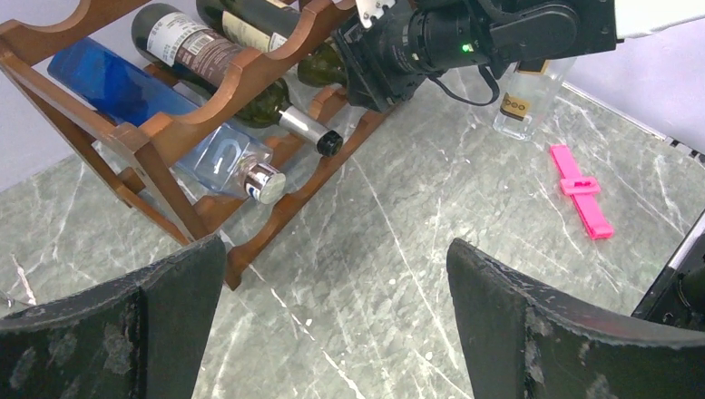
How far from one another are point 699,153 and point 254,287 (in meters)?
0.715

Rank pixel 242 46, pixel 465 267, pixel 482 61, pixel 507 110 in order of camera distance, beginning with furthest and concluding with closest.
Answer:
pixel 507 110, pixel 242 46, pixel 482 61, pixel 465 267

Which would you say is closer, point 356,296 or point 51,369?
point 51,369

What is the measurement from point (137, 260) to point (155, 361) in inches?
18.44

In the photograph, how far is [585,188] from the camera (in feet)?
1.804

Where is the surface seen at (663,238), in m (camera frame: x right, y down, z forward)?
(0.416, 0.052, 0.519)

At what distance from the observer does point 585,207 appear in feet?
1.757

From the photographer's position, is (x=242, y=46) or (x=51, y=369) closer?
(x=51, y=369)

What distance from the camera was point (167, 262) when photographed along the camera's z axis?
10.9 centimetres

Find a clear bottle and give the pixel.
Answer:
(230, 162)

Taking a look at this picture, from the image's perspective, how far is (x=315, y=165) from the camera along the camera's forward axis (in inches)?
23.17

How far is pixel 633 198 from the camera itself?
21.81 inches

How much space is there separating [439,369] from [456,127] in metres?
0.369

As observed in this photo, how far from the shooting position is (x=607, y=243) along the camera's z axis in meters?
0.516

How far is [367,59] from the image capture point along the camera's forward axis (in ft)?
1.272

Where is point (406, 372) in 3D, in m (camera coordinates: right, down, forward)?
(0.060, 0.190, 0.431)

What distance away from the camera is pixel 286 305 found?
47.1cm

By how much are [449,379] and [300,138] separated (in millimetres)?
310
